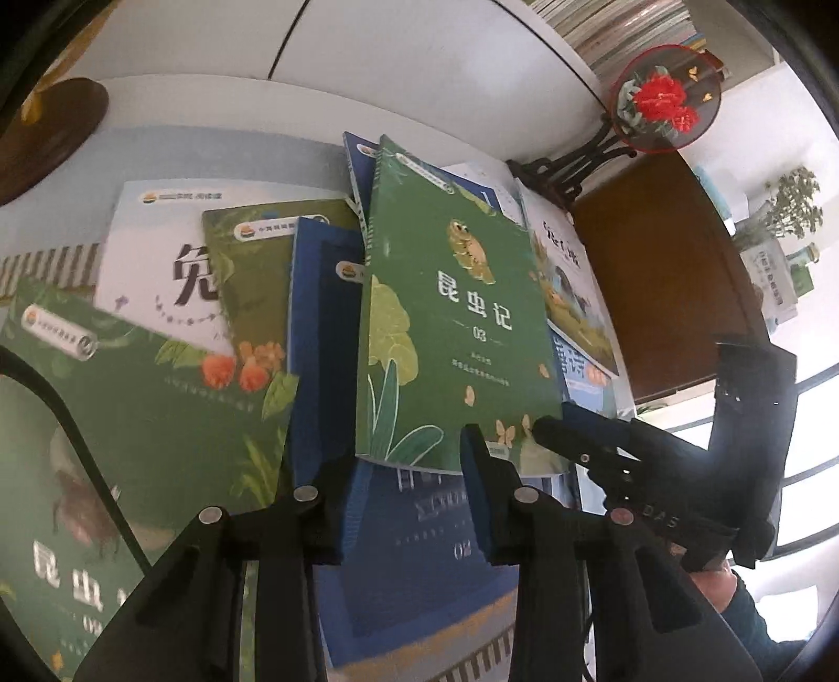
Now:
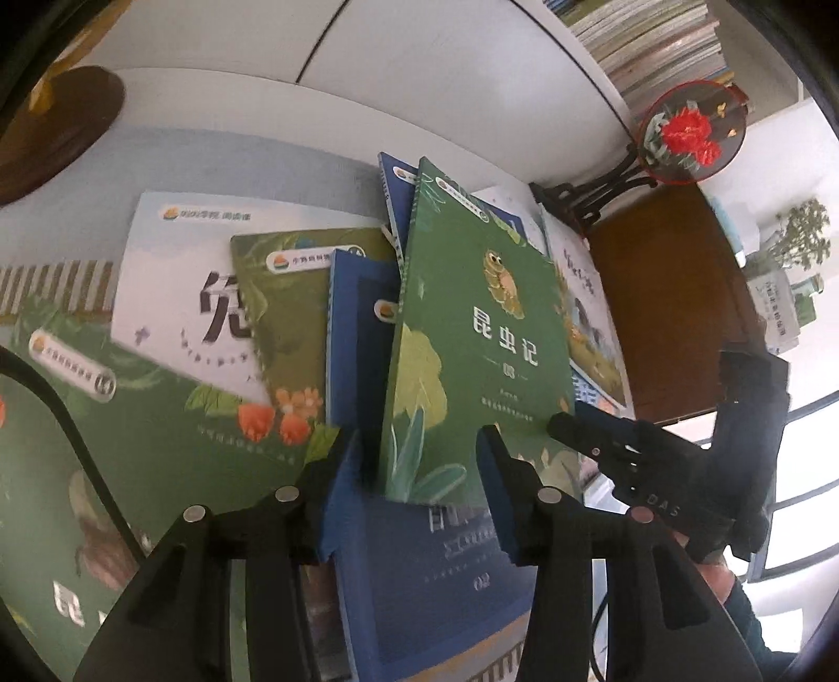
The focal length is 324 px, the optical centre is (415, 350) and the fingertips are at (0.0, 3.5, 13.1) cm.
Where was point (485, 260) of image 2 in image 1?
[449, 229]
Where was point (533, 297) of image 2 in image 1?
[504, 264]
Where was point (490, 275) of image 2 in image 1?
[455, 243]
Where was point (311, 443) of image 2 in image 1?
[269, 390]
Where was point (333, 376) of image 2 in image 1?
[294, 330]
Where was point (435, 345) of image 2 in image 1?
[404, 306]
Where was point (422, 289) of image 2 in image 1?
[387, 253]
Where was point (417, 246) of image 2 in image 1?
[380, 214]
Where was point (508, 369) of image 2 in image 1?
[479, 332]
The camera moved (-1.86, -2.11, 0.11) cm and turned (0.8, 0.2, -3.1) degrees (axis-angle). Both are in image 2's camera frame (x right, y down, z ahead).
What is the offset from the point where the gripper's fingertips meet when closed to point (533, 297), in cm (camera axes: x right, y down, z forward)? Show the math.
Match in image 1: (504, 264)
Lens distortion: small
With the camera's turn undone = (504, 264) rotated by (-0.8, -0.2, 3.1) degrees = (507, 274)
Parallax in x = 507 − 533 = -26 px
Pixels from centre = 507 − 415 = 92 px
Depth = (focal length × move right − pixels from centre × move ahead) ÷ parallax = (324 × (-1.86) − 92 × 0.11) ÷ (-26) = (-602.64 − 10.12) ÷ (-26) = -612.76 ÷ (-26) = 23.6 cm
Right of the camera ≈ 9.1 cm
Down from the camera ≈ -4.0 cm
Offset = (right, down, depth) − fingertips = (9.1, -4.0, 23.6) − (0.0, 3.5, 13.1) = (9.1, -7.5, 10.5) cm
Would closing now pinch that exact spot? no
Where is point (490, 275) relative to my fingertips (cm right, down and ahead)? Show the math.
Match in image 1: (455, 243)
Lens distortion: too large to triangulate
Depth by eye ≈ 20.5 cm
Right of the camera ≈ 4.9 cm
Down from the camera ≈ -4.9 cm
Offset = (right, down, depth) − fingertips = (4.9, -4.9, 20.5) − (0.0, 3.5, 13.1) = (4.9, -8.4, 7.4) cm
Would closing now pinch that exact spot? no
